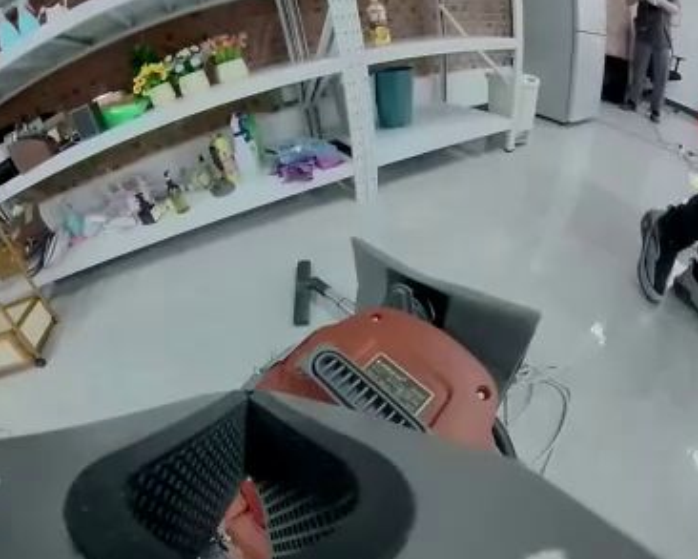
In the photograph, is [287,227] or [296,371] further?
[287,227]

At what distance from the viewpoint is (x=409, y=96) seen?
1.263m

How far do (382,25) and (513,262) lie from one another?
3.117 ft

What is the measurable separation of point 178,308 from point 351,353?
0.825 m

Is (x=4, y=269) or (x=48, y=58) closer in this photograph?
(x=48, y=58)

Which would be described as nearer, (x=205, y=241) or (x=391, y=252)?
(x=391, y=252)

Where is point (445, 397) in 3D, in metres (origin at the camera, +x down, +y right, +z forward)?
(0.095, 0.081, 0.237)

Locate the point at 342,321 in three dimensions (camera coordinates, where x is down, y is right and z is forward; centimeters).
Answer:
(4.3, -0.6, 29.7)

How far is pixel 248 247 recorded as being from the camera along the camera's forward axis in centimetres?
106.9

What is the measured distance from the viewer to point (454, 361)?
25.4 cm

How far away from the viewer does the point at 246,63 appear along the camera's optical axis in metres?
1.160

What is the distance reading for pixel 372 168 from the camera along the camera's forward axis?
3.818ft

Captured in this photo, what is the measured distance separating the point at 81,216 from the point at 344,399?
1.429m

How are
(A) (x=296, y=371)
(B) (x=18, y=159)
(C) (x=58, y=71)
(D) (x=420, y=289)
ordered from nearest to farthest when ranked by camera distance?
(A) (x=296, y=371), (D) (x=420, y=289), (B) (x=18, y=159), (C) (x=58, y=71)

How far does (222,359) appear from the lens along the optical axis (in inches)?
28.45

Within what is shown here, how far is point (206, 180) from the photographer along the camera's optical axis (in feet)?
3.519

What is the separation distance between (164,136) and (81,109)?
0.667 meters

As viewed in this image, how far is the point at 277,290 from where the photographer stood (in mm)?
899

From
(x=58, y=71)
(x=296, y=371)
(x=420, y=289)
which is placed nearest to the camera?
(x=296, y=371)

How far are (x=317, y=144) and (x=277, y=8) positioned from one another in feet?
2.551

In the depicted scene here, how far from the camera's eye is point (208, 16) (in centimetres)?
93.3

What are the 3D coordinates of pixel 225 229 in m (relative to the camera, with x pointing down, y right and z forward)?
(-0.219, -0.530, 1.167)

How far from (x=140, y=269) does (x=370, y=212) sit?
1011mm
